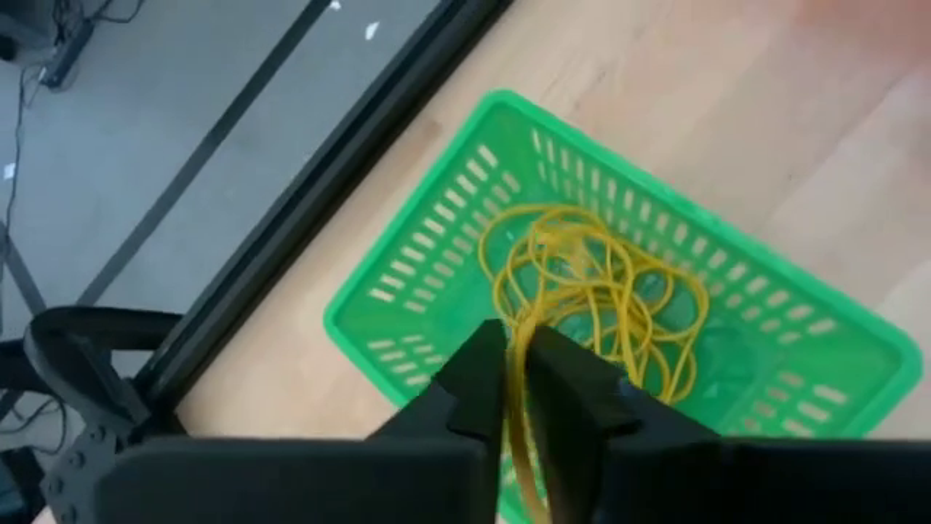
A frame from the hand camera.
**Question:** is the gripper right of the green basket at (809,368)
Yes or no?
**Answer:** No.

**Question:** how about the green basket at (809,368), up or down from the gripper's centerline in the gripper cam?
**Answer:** Down from the camera's view.

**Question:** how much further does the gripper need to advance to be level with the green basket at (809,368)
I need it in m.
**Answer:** About 0.036 meters, forward only.

